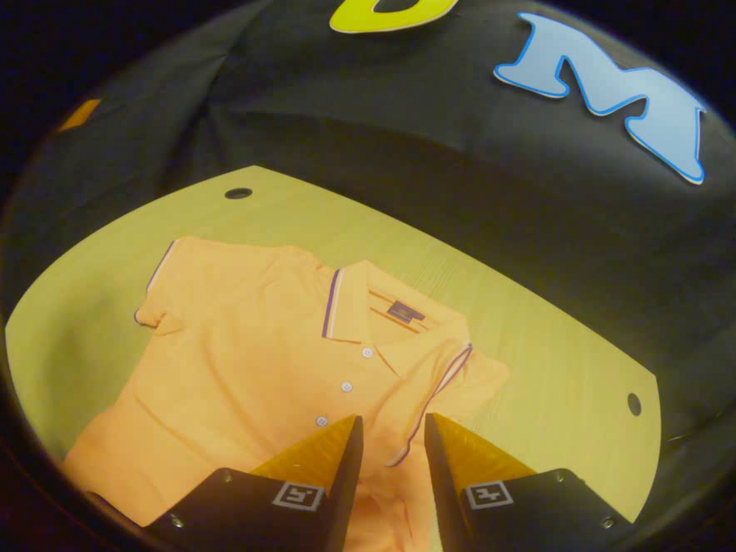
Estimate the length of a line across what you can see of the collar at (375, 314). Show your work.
Physical size ~ 13.5 cm
Opposite edges: (329, 290), (438, 347)
Apparent size = sqrt((438 - 329)**2 + (347 - 290)**2) = 123 px
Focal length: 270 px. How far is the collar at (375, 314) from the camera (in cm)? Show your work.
Distance from the camera = focal length * physical size / apparent size = 270 * 13.5 / 123 = 29.6 cm
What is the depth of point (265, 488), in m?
0.06
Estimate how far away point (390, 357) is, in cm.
24.2
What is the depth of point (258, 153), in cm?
46.0
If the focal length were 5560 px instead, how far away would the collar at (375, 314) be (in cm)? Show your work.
Distance from the camera = focal length * physical size / apparent size = 5560 * 13.5 / 123 = 610.2 cm
